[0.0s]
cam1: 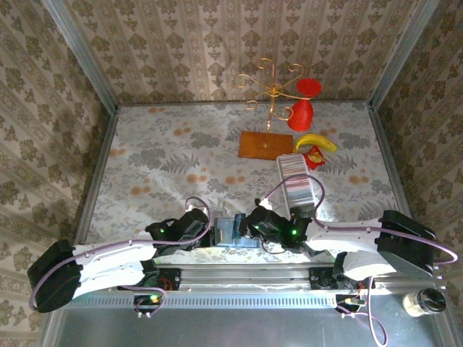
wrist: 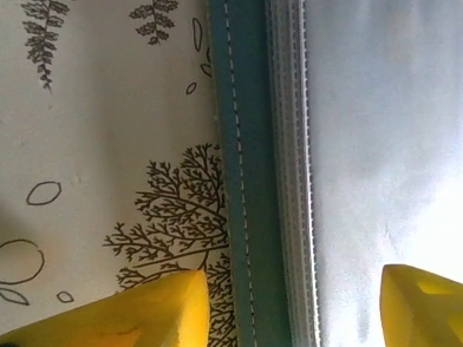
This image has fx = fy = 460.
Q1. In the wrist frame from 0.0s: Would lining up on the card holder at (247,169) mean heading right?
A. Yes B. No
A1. B

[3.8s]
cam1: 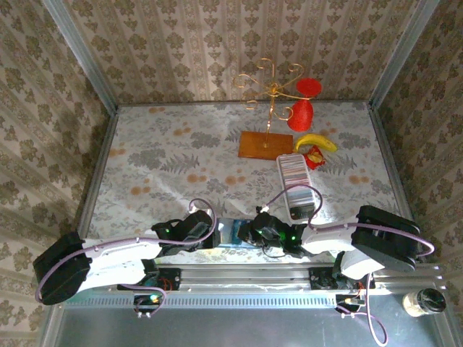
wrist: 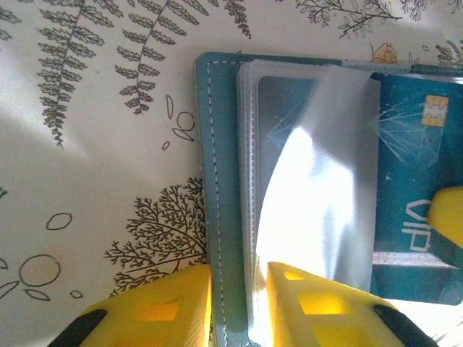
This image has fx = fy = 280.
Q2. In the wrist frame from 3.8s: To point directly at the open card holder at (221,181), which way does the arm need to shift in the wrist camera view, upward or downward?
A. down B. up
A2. B

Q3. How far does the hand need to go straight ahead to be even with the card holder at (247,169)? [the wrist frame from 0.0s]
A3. 1.8cm.

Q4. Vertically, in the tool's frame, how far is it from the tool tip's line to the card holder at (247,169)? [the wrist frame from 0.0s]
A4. Up: 1.8cm.

